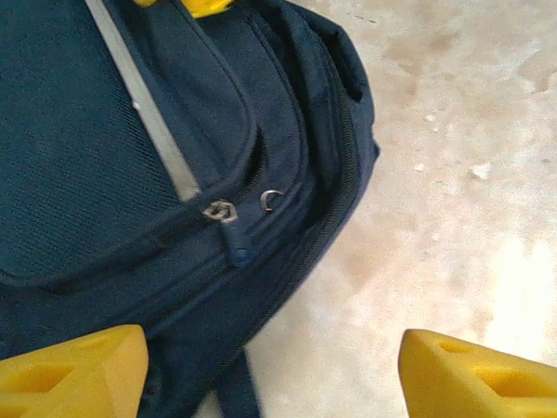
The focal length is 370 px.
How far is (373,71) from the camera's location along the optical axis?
1.038 feet

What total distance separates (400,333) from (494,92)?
20.6 centimetres

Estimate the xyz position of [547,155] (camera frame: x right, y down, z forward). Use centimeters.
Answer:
(19.2, -3.8, 26.3)

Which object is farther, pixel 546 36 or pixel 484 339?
pixel 546 36

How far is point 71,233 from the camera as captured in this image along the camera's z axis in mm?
161

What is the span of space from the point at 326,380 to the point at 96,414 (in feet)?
0.56

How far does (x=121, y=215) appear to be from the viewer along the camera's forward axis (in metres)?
0.16

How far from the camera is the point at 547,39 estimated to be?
310 mm

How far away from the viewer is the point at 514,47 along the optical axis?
1.018ft

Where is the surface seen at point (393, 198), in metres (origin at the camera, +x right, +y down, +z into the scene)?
(0.082, -0.008, 0.263)

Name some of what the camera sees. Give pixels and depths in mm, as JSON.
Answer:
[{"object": "metal zip puller", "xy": [220, 212], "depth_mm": 170}]

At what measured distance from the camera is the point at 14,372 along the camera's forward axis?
6.7 centimetres

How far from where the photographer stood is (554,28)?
314mm

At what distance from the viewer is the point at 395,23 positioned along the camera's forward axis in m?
0.34

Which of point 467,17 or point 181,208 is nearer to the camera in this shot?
point 181,208

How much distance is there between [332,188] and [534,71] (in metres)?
0.22

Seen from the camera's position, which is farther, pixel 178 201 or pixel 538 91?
pixel 538 91

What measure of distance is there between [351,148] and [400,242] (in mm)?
83
